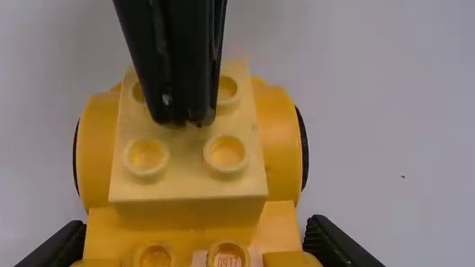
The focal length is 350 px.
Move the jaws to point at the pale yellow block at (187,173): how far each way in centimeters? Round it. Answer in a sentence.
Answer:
Pointing the fingers straight at the pale yellow block at (187,173) calls for a shift of 0 centimeters to the left and 3 centimeters up.
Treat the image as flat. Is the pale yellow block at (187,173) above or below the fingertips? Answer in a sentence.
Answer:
The pale yellow block at (187,173) appears above the fingertips in the image.
